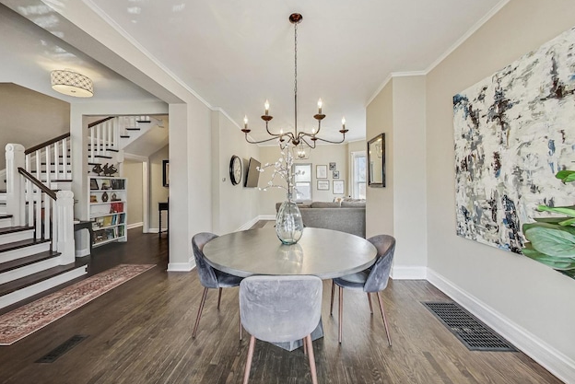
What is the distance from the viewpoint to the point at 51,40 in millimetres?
2402

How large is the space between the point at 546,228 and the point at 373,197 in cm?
302

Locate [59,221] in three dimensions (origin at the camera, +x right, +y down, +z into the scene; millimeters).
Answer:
(-3123, 403, 3318)

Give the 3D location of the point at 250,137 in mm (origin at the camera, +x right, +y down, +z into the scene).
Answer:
(-1103, -1613, 7114)

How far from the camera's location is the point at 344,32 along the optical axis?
220 cm

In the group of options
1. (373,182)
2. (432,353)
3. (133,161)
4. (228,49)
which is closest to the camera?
(432,353)

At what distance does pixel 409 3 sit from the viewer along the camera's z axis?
183 cm

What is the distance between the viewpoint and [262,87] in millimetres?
3427

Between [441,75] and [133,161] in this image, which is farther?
[133,161]

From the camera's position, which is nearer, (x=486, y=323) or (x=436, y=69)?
(x=486, y=323)

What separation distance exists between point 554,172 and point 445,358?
4.57ft

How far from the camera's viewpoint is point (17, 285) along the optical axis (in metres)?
2.59

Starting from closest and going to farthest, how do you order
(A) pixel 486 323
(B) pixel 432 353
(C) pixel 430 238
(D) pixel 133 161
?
1. (B) pixel 432 353
2. (A) pixel 486 323
3. (C) pixel 430 238
4. (D) pixel 133 161

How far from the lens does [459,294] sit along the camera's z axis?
2406mm

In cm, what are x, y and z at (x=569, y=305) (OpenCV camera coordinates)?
(169, 68, 143)

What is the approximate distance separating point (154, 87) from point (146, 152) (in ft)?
12.9

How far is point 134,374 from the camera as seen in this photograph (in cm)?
154

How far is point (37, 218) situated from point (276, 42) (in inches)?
152

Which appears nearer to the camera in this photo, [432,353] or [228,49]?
[432,353]

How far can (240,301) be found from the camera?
122 cm

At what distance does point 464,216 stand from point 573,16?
1.55 meters

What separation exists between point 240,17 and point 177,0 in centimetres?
48

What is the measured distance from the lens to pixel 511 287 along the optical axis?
1823 millimetres
